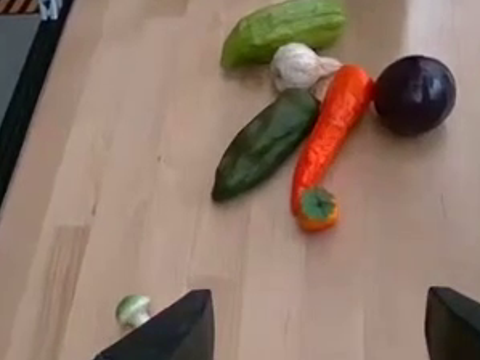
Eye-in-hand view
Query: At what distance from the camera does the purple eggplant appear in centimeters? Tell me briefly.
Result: It's about 43.4 cm away.
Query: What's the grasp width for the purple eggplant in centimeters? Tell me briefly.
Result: 6.7 cm wide.
